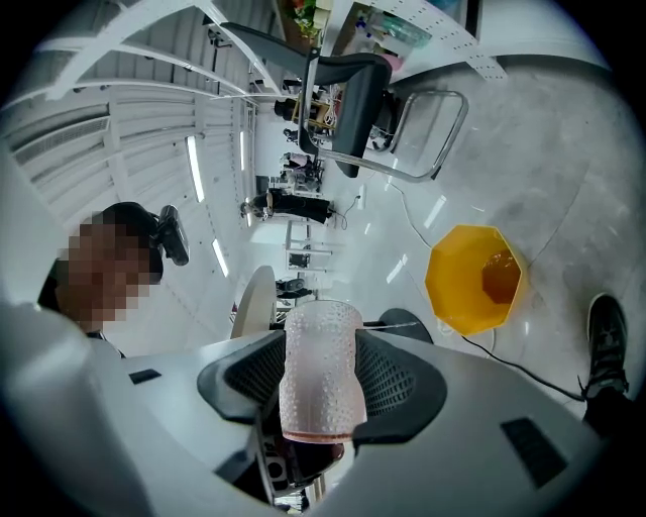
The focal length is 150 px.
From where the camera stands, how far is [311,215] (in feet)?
8.192

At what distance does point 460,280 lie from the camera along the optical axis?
0.890 ft

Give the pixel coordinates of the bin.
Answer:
(474, 280)

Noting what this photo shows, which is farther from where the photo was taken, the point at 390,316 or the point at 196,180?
the point at 196,180

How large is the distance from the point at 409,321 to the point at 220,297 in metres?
5.337

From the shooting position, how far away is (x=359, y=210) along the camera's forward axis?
1.492 meters

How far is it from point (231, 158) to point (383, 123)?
5359 mm

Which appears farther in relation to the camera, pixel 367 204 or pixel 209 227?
pixel 209 227

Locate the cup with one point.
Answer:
(321, 369)

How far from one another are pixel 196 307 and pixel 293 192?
3691 millimetres

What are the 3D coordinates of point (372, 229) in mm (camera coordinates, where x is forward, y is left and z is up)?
(1205, -438, 204)

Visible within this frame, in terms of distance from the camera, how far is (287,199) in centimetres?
232.0

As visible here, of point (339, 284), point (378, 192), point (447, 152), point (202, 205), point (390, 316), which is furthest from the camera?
point (202, 205)

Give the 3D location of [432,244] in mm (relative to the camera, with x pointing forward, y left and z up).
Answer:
(610, -522, 44)

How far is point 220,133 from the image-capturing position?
123.61 inches

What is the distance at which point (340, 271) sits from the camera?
201.8 centimetres

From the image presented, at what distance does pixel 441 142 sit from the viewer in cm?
50.6

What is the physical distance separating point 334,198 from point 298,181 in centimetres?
219.8

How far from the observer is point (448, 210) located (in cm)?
52.0
